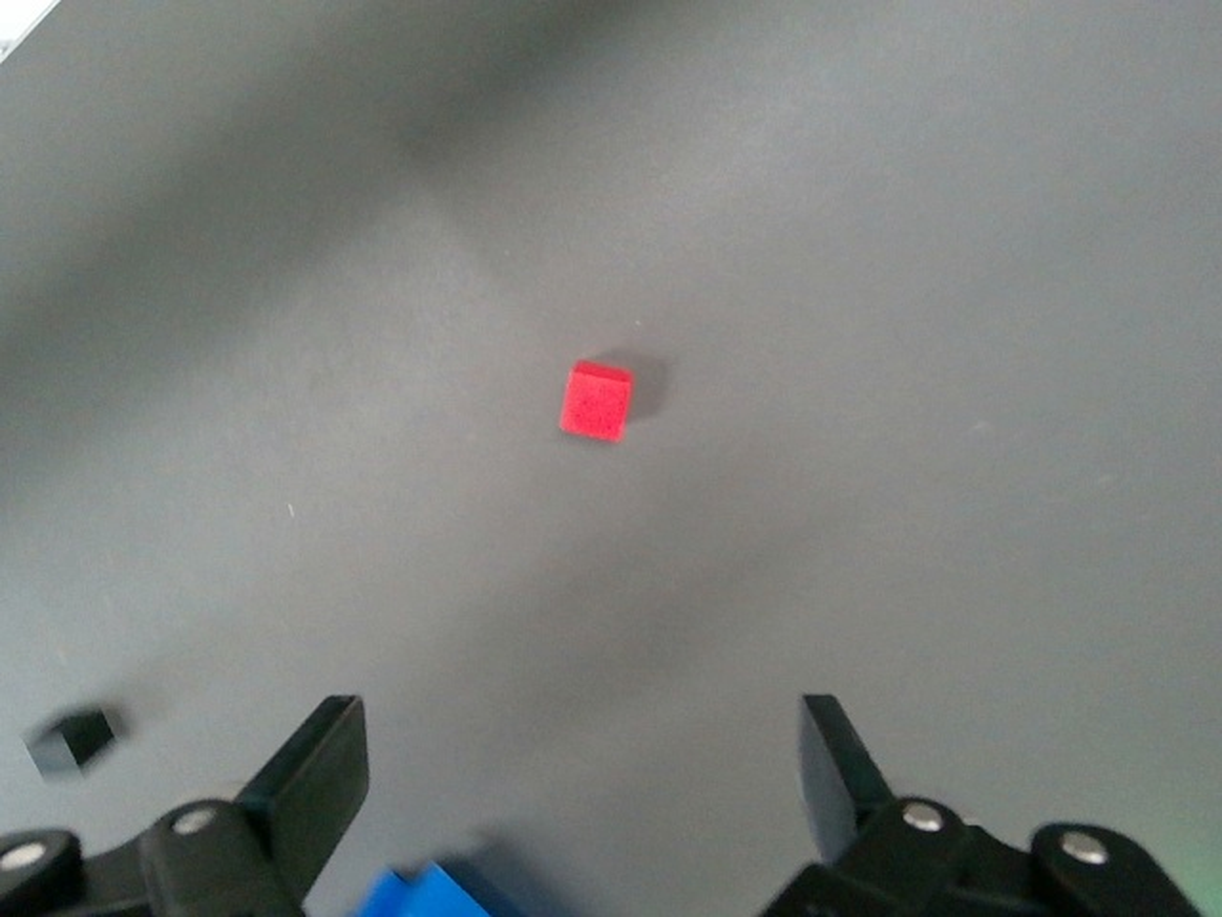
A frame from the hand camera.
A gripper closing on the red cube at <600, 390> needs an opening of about 3.5 cm.
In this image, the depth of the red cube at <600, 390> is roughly 42.2 cm.
